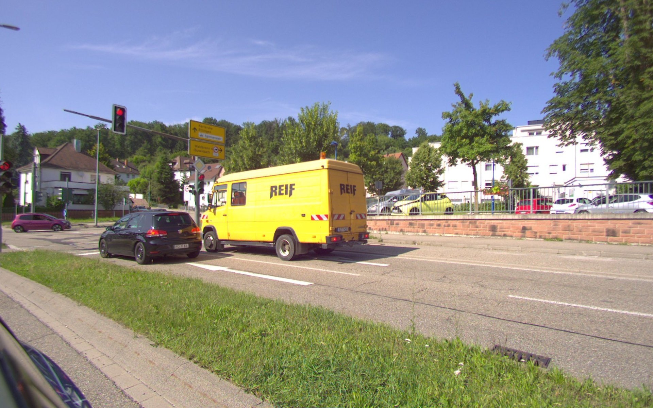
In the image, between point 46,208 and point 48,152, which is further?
point 48,152

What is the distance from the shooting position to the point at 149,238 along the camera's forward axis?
910 centimetres

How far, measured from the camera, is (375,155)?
1043 inches

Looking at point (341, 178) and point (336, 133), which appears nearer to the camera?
point (341, 178)

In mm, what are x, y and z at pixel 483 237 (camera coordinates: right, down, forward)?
(6803, 1406, 14239)

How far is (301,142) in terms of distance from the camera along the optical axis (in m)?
22.3

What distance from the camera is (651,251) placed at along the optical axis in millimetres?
9466

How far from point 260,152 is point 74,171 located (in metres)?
38.5

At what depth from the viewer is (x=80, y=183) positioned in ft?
176

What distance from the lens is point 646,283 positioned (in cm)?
628

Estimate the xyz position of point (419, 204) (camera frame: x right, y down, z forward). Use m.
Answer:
(5.25, 0.08, 18.16)

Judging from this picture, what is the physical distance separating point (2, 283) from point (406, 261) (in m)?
9.24

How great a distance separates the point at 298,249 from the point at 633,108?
2568 cm

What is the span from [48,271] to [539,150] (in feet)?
185

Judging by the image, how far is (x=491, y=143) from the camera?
16689 mm

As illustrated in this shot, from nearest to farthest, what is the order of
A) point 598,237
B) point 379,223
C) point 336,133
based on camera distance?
point 598,237
point 379,223
point 336,133

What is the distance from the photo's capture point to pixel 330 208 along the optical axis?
29.0 ft

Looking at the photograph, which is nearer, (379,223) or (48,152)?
(379,223)

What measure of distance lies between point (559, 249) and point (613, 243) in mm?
2919

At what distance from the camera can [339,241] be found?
9.02m

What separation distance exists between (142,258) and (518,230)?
1336cm

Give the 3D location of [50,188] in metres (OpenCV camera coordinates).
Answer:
(-37.93, -1.93, 47.55)

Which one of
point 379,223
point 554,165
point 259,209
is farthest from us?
point 554,165
